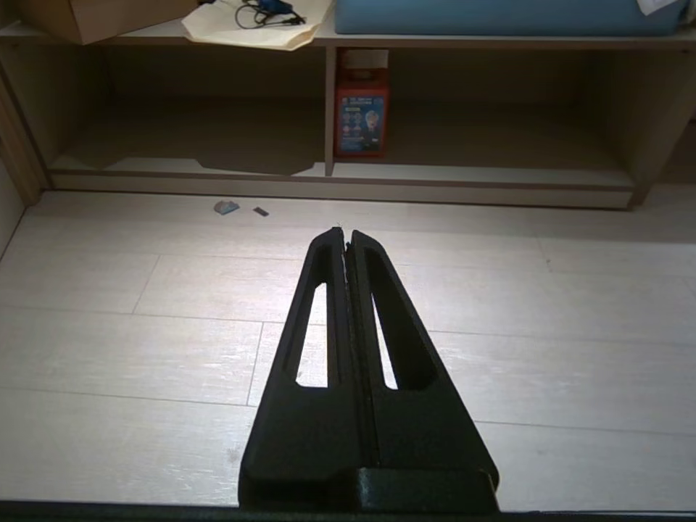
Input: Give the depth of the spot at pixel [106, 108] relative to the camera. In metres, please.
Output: 1.484 m
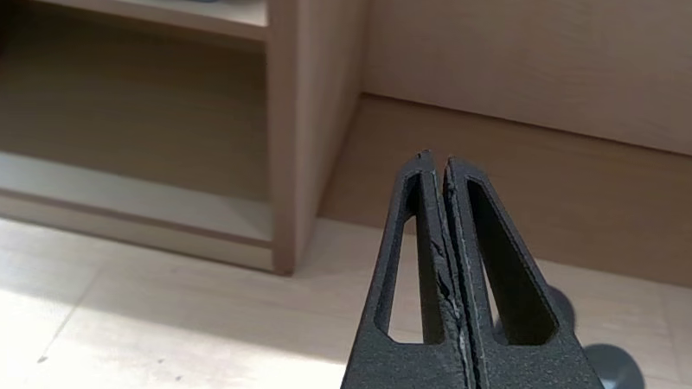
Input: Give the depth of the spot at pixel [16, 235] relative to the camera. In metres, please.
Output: 0.925 m
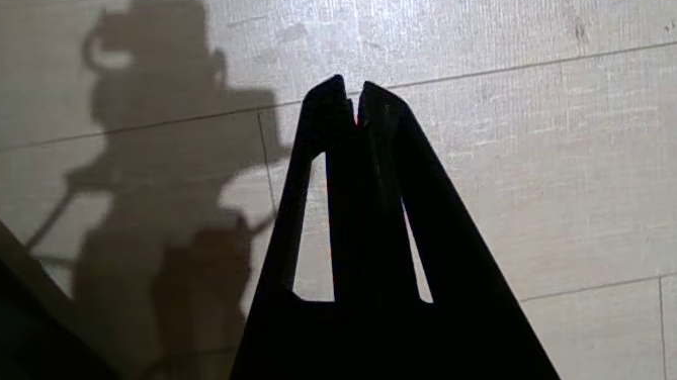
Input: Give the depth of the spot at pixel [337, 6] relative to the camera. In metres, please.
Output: 0.487 m
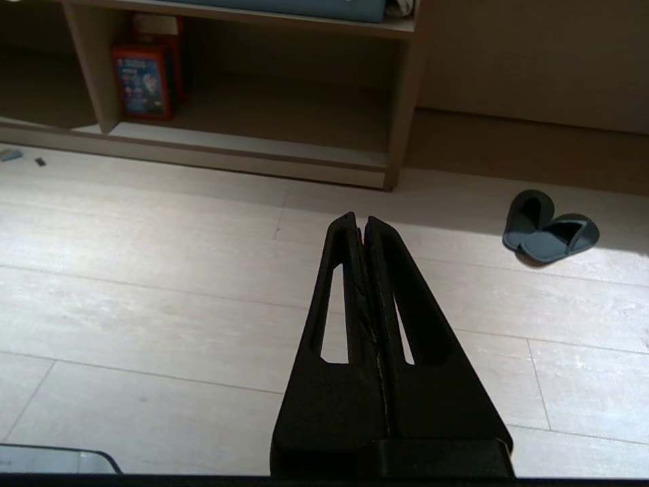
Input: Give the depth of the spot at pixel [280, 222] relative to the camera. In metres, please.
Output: 1.099 m
